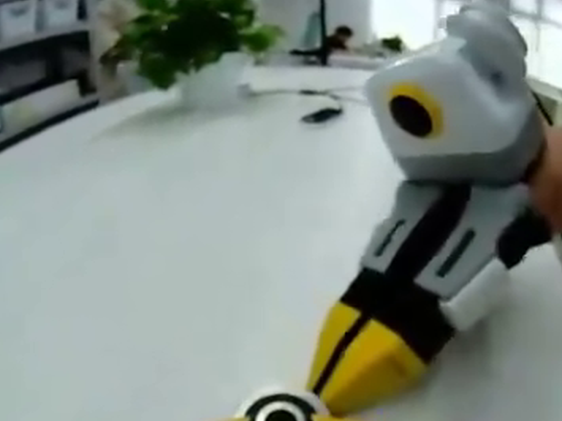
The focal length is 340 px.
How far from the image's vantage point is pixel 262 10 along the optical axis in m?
4.045

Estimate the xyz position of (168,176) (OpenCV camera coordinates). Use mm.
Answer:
(-133, -44, 387)

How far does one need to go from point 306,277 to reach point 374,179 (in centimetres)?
18.3

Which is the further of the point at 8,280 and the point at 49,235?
the point at 49,235

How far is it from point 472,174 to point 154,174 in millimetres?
354

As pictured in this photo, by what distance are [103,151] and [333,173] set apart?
40.3cm

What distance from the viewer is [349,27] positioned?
4.061 metres

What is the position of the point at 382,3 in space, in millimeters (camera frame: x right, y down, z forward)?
(1351, -2886, 3843)

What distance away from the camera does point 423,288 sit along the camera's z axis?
0.425ft

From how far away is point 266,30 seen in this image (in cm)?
64.3

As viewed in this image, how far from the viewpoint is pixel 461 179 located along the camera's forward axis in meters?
0.153

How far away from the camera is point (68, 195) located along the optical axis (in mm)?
369

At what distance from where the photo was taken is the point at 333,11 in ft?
13.182

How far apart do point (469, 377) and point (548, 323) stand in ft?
0.291

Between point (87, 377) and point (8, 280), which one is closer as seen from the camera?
point (87, 377)

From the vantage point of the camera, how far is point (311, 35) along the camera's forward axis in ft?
6.223

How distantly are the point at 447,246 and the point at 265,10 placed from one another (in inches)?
188.99

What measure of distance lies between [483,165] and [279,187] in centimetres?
23.2

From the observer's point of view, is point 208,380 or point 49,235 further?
point 49,235

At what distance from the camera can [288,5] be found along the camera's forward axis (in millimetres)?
3927

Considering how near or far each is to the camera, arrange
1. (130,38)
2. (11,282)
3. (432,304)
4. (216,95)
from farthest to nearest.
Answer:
(216,95) → (130,38) → (11,282) → (432,304)

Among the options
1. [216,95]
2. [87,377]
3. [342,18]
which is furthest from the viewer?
[342,18]

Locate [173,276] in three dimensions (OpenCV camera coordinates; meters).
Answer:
(-0.076, 0.045, 0.224)
